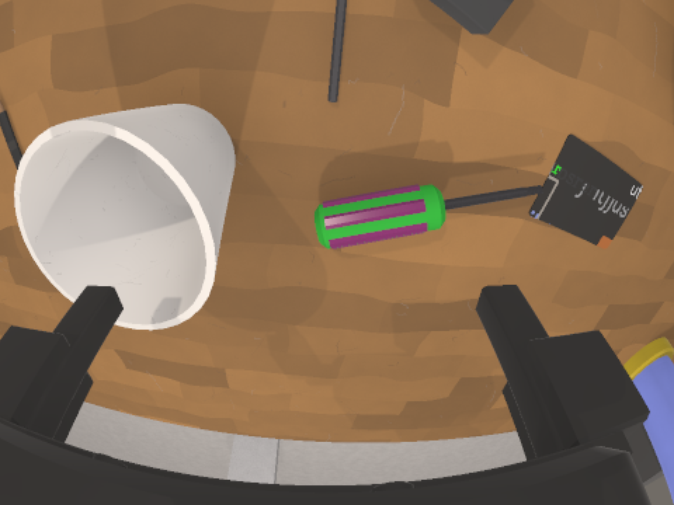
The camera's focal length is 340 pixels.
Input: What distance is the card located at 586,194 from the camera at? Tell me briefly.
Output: I'd estimate 17.0 centimeters.
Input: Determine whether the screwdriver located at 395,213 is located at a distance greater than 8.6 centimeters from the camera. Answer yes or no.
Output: yes
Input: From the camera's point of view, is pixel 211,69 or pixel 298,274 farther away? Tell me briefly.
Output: Pixel 298,274 is farther.
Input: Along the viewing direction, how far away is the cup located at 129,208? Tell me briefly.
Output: About 14.5 centimeters.
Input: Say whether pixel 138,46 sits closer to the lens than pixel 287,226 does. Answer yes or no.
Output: yes
